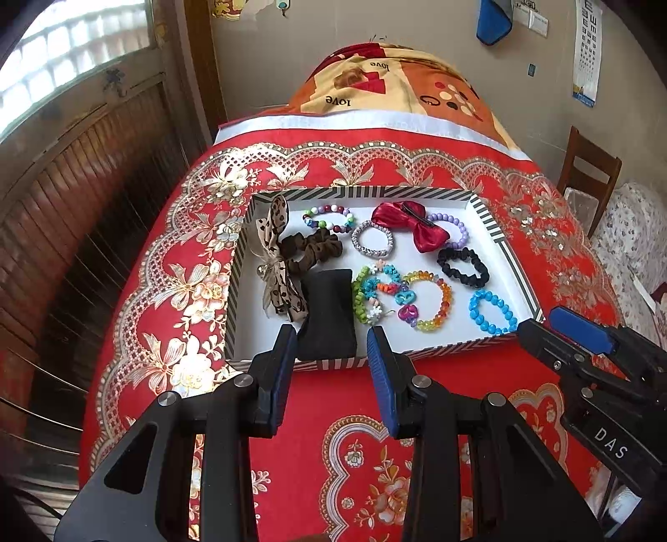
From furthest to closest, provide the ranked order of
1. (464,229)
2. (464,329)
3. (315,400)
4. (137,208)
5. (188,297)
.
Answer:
(137,208) → (464,229) → (188,297) → (464,329) → (315,400)

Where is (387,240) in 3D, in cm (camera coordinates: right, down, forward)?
(7.3, -4.1, 31.9)

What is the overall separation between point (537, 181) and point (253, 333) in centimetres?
62.0

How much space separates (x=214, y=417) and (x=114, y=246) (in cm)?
50.3

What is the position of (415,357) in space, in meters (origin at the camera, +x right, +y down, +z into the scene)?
(0.077, 0.075, 0.213)

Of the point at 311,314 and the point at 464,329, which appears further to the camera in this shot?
the point at 464,329

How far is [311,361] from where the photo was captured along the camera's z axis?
7.53 inches

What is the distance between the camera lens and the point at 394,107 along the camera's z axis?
1.407 ft

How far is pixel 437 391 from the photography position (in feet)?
0.236

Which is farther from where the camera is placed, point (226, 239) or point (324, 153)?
point (324, 153)

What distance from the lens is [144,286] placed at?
0.923ft

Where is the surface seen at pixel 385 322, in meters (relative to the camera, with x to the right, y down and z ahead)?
(0.056, 0.050, 0.253)

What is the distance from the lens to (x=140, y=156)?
409mm

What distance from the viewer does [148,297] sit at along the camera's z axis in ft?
0.891

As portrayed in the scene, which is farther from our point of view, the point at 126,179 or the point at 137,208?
the point at 137,208

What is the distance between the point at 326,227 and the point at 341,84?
0.404 meters

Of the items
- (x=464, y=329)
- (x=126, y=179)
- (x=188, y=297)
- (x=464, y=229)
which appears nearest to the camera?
(x=464, y=329)

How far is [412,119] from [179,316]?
51.2 centimetres

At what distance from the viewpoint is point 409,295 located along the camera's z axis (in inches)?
10.63

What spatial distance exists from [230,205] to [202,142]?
46.8cm

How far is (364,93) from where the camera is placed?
1.466ft

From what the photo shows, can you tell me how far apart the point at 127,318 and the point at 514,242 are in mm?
564

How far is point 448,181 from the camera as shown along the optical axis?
403mm
